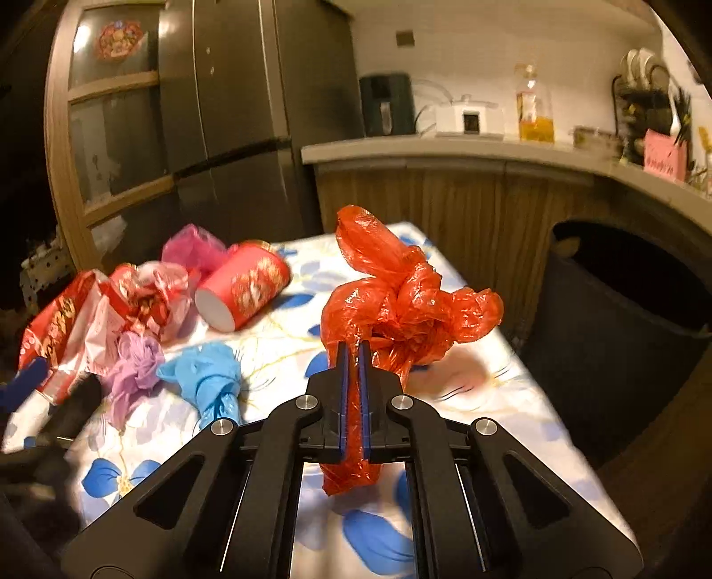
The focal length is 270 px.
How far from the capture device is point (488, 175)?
0.636 metres

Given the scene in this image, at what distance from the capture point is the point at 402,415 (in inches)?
2.88

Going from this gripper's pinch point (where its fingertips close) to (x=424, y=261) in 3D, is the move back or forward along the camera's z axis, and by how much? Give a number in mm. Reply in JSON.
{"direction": "forward", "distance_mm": 22}

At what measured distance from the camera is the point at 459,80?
896 millimetres

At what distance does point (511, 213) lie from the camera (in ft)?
2.149

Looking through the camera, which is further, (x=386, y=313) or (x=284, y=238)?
(x=284, y=238)

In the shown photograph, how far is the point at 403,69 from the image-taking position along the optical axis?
966 millimetres

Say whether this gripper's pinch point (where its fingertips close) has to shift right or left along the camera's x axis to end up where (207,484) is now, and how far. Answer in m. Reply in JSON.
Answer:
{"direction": "left", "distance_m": 0.036}

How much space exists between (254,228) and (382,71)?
0.963 m

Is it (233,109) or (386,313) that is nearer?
(386,313)

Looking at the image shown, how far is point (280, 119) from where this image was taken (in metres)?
0.702

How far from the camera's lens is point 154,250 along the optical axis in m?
1.084

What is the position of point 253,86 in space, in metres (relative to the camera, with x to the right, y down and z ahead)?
(-0.303, -0.603, 0.631)

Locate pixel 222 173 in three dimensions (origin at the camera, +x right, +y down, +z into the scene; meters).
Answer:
(-0.478, -0.404, 0.856)

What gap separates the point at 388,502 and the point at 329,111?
1.146m

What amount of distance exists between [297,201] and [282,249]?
457mm

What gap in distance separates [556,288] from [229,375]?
0.246 metres

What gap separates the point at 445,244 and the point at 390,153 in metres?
0.317

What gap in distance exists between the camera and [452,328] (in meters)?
0.139

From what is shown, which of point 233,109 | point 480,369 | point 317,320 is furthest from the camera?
point 233,109

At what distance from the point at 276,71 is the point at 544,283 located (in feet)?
2.887

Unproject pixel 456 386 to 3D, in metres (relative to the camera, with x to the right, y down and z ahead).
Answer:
(0.073, 0.073, 0.171)

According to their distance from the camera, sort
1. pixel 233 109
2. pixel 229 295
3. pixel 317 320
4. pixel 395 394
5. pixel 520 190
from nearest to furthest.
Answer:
pixel 395 394 < pixel 229 295 < pixel 317 320 < pixel 520 190 < pixel 233 109

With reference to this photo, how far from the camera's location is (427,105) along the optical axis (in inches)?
40.01

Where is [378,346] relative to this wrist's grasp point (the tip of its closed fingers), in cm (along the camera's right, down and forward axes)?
(1.2, -0.4, 0.7)

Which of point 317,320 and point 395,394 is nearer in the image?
point 395,394

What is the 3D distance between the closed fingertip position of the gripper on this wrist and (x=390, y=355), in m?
0.022
